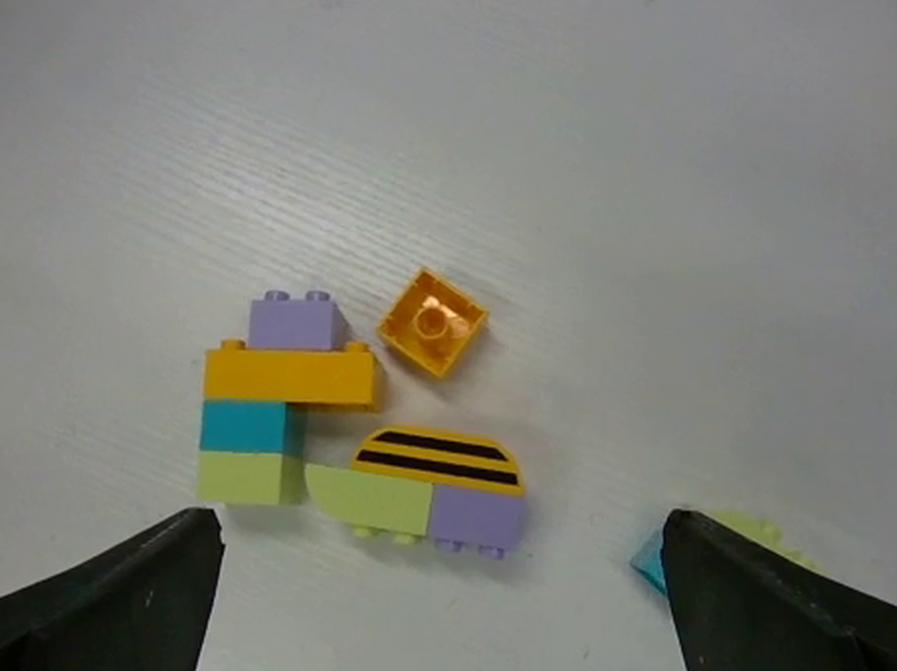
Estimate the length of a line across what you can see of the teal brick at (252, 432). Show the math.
Real span ≈ 1.8 cm
Opposite edges: (251, 451), (254, 402)
Apparent span = √((254 - 251)² + (451 - 402)²) = 49 px
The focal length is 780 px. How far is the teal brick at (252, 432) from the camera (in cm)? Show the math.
Depth = focal length · real span / apparent span = 780 · 1.8 / 49 = 28.7 cm
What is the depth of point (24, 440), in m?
0.323
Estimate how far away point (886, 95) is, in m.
0.314
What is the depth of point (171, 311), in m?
0.325
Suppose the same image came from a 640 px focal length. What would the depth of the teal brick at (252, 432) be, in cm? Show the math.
Depth = focal length · real span / apparent span = 640 · 1.8 / 49 = 23.5 cm
